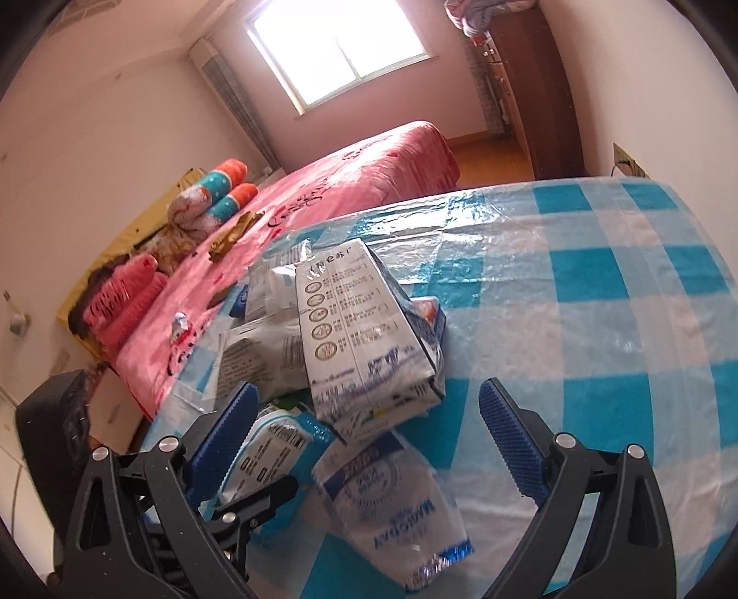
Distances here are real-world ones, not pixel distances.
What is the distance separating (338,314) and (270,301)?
14.3 centimetres

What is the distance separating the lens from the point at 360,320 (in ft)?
0.466

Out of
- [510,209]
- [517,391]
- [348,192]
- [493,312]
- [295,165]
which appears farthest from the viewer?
[295,165]

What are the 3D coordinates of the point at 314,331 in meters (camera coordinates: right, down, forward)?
(-0.030, 0.014, 0.146)

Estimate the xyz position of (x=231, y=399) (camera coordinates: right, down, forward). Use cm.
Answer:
(-5.1, 3.5, 9.1)

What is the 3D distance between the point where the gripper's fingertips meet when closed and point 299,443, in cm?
6.5

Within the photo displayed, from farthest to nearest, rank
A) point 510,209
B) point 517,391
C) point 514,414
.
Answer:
1. point 510,209
2. point 517,391
3. point 514,414

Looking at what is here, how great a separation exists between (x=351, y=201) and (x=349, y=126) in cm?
215.2

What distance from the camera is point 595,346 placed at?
0.128m

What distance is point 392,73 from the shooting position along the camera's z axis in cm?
184.7

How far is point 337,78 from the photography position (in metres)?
2.067

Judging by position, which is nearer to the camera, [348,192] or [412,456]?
[412,456]

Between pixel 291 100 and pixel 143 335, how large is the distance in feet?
8.283

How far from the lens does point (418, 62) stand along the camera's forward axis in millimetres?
1702

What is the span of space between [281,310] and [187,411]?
0.555 ft

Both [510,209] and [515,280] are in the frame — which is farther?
[510,209]

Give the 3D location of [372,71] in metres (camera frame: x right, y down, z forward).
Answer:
(0.005, -2.134, 1.935)

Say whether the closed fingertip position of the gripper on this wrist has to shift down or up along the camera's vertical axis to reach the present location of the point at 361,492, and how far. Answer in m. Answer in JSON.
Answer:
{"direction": "down", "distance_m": 0.053}

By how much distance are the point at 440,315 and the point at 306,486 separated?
14.0 centimetres

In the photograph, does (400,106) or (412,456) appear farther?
(400,106)

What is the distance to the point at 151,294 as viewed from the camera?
141.0 cm

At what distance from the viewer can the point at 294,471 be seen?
5.63 inches

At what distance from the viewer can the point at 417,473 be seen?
0.113 metres

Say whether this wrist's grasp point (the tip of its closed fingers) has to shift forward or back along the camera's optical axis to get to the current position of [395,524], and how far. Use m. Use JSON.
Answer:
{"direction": "back", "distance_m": 0.029}

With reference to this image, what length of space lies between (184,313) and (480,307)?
1.034 meters

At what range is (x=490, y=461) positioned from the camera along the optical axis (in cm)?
11.9

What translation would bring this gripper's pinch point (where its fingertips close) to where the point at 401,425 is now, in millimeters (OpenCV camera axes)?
(17, 34, 26)
